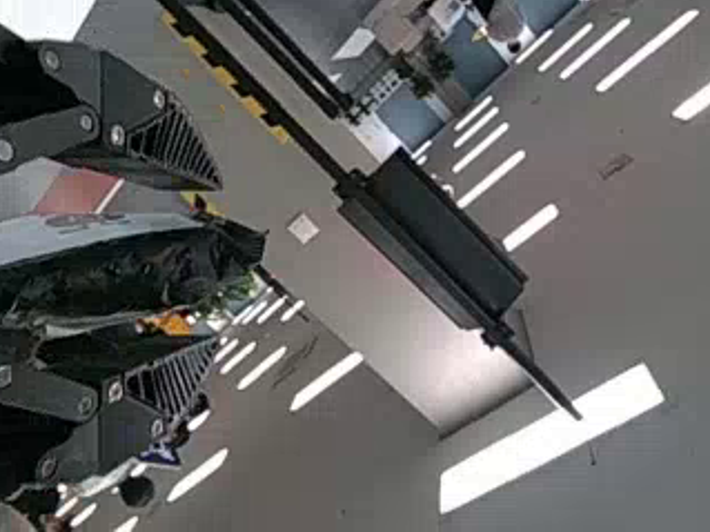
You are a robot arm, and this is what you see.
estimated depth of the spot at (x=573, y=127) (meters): 5.46
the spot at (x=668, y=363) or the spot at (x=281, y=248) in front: spot at (x=668, y=363)
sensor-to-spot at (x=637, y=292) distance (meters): 2.59
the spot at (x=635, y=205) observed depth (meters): 3.24
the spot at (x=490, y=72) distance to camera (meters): 11.05
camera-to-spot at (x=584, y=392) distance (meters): 2.33
